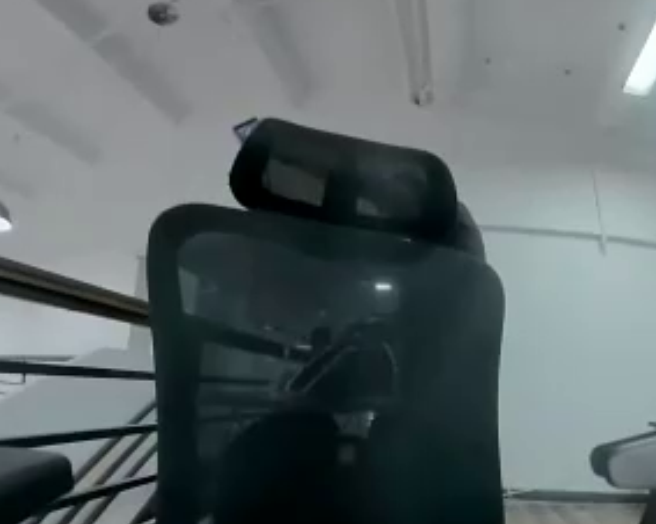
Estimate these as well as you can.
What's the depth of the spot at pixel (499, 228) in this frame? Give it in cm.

278.3cm

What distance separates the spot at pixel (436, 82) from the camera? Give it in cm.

317.0cm

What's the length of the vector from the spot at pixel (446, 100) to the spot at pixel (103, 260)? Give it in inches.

163.8in

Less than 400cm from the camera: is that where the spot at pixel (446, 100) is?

yep

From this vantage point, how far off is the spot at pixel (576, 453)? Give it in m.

1.973m

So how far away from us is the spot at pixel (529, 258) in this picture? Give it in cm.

263.5cm

